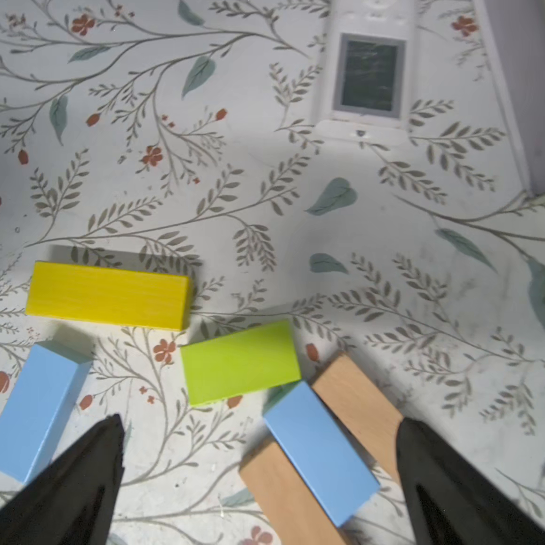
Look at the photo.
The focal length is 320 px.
the remote target offset from fingertips	right 5.9 centimeters, up 9.8 centimeters, forward 15.5 centimeters
the green block side relative to gripper (left/right)	left
forward gap from the jaw tips along the tool axis to the green block	6.6 centimeters
